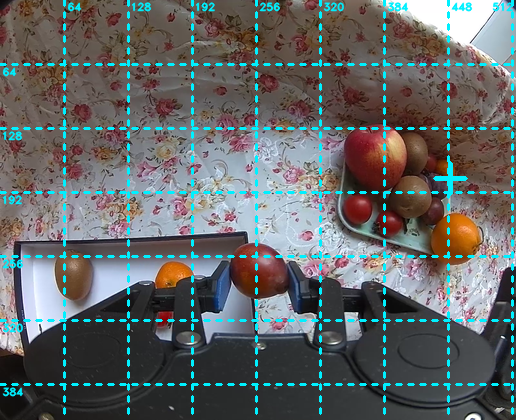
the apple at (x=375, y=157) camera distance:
22 centimeters
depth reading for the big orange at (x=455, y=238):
20 centimeters
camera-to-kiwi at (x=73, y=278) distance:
19 centimeters
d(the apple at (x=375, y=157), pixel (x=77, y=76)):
33 centimeters
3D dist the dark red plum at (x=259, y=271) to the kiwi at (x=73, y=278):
21 centimeters
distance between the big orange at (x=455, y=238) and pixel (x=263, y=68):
29 centimeters
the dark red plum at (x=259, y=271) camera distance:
12 centimeters
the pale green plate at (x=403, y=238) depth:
26 centimeters
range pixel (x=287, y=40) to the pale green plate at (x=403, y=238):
27 centimeters
